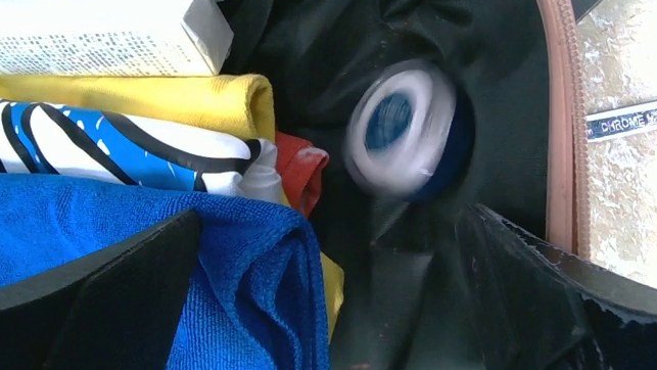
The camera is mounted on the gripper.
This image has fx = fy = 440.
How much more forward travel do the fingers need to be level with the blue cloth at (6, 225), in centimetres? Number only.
1.4
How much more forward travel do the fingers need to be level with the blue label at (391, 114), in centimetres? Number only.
7.4
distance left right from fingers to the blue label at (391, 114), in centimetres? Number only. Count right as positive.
+2.4
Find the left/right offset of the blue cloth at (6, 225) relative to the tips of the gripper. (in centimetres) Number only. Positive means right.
-14.1
